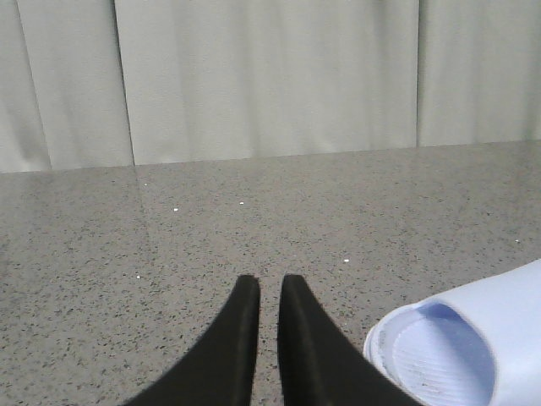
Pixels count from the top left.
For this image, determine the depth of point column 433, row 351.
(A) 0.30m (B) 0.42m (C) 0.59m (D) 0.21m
(D) 0.21m

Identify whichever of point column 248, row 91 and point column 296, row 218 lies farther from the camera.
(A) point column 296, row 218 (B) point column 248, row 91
(B) point column 248, row 91

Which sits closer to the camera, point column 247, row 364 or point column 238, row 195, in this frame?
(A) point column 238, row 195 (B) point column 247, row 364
(B) point column 247, row 364

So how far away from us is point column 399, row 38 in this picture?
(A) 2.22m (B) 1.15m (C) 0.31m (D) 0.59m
(D) 0.59m

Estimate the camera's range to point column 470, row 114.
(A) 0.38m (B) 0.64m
(B) 0.64m

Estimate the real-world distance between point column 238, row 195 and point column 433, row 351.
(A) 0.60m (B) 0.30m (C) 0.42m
(B) 0.30m

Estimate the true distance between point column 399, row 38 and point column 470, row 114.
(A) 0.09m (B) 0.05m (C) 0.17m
(C) 0.17m

